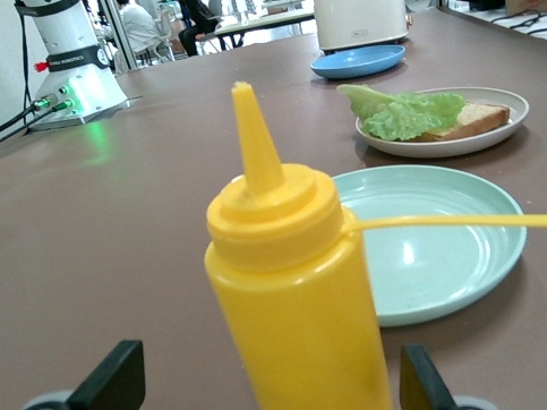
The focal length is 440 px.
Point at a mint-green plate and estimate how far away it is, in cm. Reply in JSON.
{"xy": [429, 271], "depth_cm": 30.0}
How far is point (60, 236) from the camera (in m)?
0.478
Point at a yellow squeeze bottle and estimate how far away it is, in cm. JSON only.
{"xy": [285, 270], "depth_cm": 10.9}
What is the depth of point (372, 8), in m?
1.074
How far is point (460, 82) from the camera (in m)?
0.705
